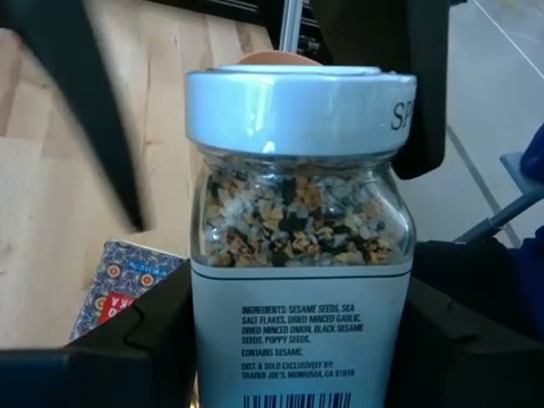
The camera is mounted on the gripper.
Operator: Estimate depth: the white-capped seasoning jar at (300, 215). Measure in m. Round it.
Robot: Around 0.06 m.
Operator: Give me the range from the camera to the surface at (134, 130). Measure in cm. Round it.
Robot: It's 36 cm away.
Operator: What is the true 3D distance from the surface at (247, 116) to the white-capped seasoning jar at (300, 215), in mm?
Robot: 19 mm or so.
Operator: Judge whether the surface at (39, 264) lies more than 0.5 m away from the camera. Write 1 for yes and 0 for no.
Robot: 0
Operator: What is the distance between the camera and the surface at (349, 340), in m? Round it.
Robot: 0.07 m, roughly.
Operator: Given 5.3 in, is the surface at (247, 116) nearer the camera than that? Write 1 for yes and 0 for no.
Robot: 1
